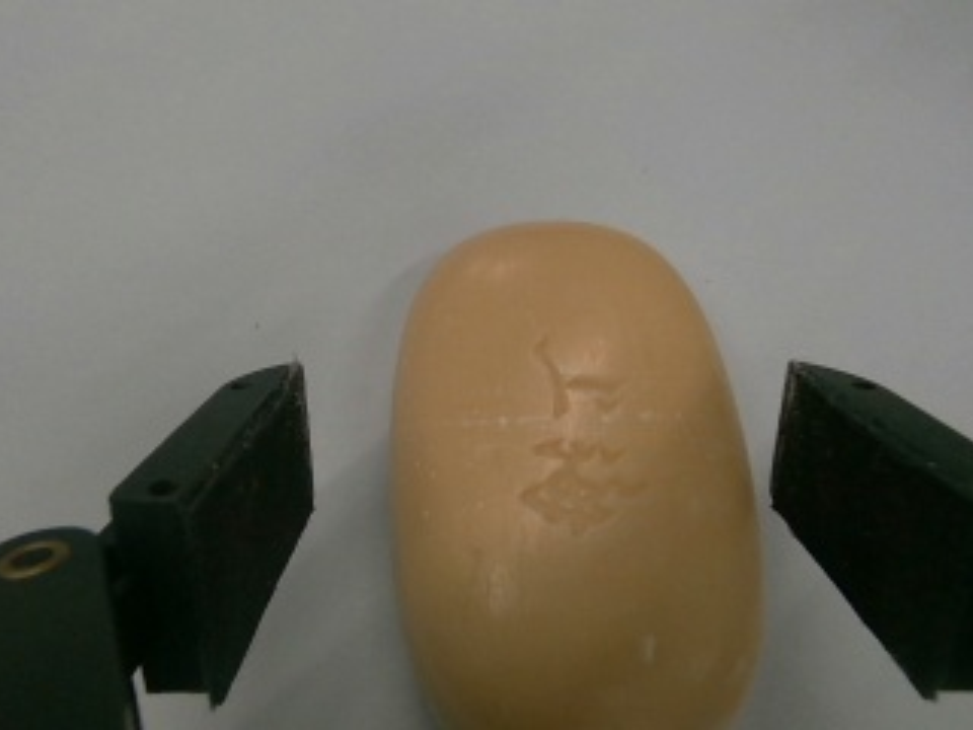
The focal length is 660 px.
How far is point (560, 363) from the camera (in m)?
0.11
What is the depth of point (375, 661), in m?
0.11
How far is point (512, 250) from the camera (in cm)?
11.9
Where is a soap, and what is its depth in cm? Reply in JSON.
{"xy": [579, 549], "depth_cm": 9.4}
